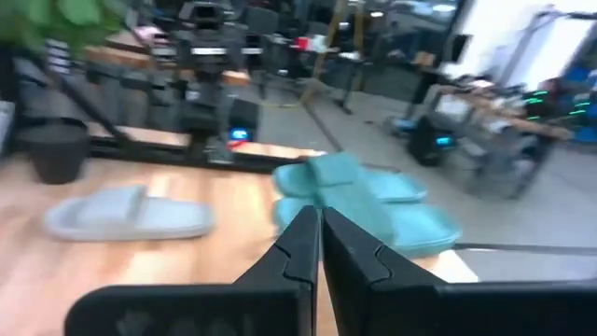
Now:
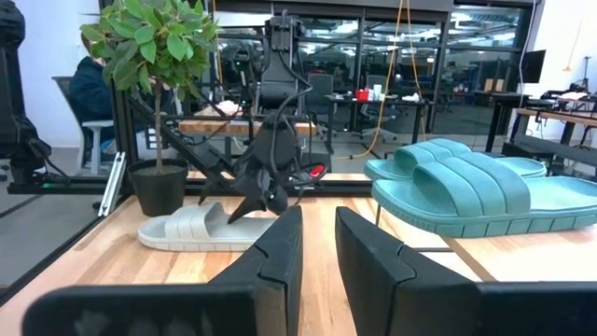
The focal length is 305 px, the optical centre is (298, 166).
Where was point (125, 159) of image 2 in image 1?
[13, 110]
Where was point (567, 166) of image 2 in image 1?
[463, 143]
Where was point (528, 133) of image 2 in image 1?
[441, 109]
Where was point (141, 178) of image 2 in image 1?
[38, 144]
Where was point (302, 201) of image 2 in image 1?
[217, 175]
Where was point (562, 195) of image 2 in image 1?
[422, 228]
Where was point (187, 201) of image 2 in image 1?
[92, 165]
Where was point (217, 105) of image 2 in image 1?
[140, 32]
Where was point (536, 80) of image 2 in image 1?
[457, 62]
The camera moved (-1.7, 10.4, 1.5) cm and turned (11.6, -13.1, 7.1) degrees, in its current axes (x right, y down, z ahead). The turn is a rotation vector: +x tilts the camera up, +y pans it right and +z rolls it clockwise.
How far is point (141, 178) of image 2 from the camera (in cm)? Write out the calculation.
Match in image 1: (38, 144)
Lens distortion: small
Corrected for the turn = (38, 144) rotated by (-11.6, 13.1, -7.1) degrees = (140, 229)
Shift in y = 229 - 178 = 51 px
Pixels from centre = 229 - 166 = 63 px
Depth = (focal length × move down - pixels from centre × move ahead) / shift = (305 × 10.4 - 63 × 1.5) / 51 = (3172 - 94.5) / 51 = 3077.5 / 51 = 60.3 cm
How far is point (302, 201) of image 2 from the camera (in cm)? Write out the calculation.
Match in image 1: (217, 175)
Lens distortion: small
Corrected for the turn = (217, 175) rotated by (-11.6, 13.1, -7.1) degrees = (293, 243)
Shift in y = 243 - 201 = 42 px
Pixels from centre = 243 - 166 = 77 px
Depth = (focal length × move down - pixels from centre × move ahead) / shift = (305 × 10.4 - 77 × 1.5) / 42 = (3172 - 115.5) / 42 = 3056.5 / 42 = 72.8 cm
